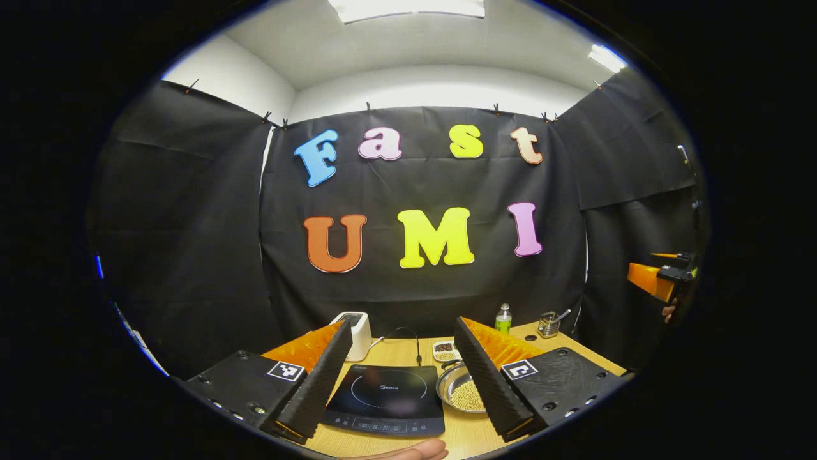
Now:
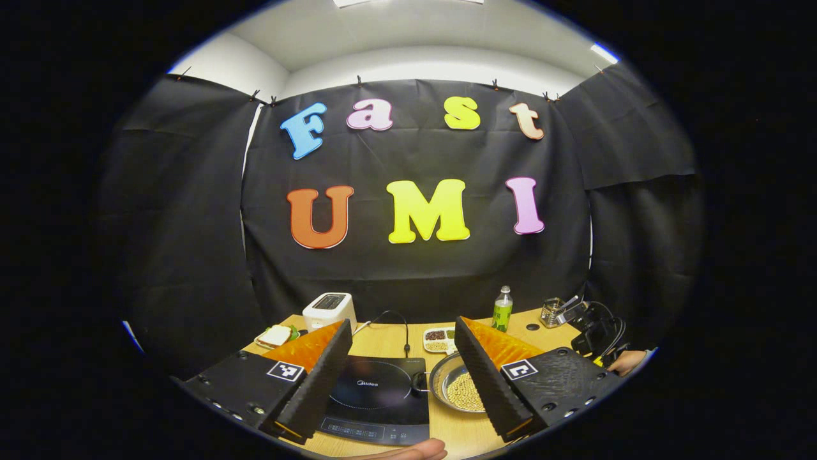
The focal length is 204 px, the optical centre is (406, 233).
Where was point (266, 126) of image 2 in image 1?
[279, 150]
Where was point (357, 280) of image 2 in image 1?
[371, 301]
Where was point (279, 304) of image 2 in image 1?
[297, 322]
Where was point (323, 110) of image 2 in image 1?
[335, 138]
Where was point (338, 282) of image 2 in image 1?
[354, 303]
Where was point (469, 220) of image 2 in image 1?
[473, 246]
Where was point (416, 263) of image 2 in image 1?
[425, 285]
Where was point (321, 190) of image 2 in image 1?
[336, 218]
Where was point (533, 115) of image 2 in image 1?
[533, 139]
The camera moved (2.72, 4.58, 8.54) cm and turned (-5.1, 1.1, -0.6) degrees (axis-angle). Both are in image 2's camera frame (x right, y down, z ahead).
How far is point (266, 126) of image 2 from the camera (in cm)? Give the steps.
Match in image 1: (279, 150)
Lens distortion: too large to triangulate
Estimated depth ≈ 80.2 cm
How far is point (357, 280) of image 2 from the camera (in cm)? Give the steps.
Match in image 1: (371, 301)
Lens distortion: too large to triangulate
Estimated depth ≈ 83.0 cm
